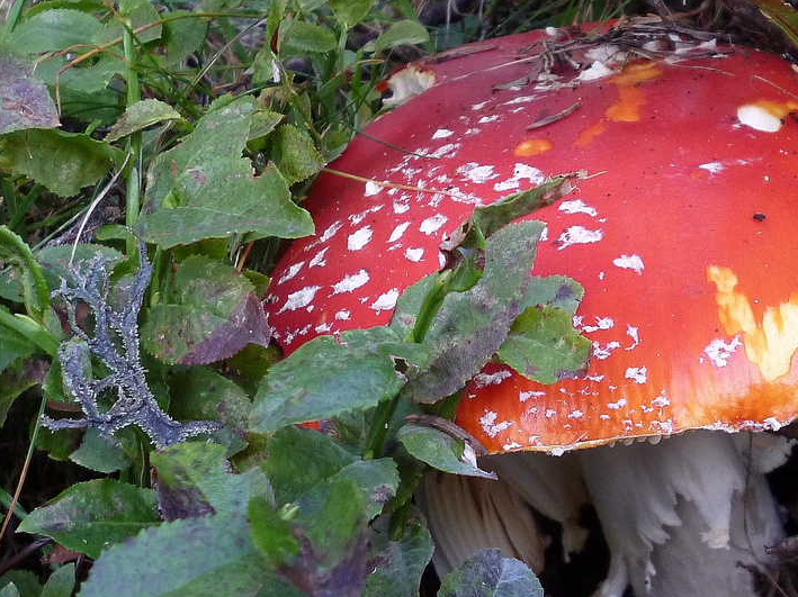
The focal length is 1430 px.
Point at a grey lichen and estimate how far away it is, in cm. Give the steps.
Pixel: (116, 359)
Edges: (90, 259), (158, 448)
Size in pixels = √((158 − 90)² + (448 − 259)²) = 201 px
Physical size ≈ 2.8 cm
Depth = focal length × physical size / size in pixels = 1430 × 2.8 / 201 = 19.9 cm
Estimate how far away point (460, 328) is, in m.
0.198
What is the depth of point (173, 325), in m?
0.208
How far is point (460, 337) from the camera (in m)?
0.199
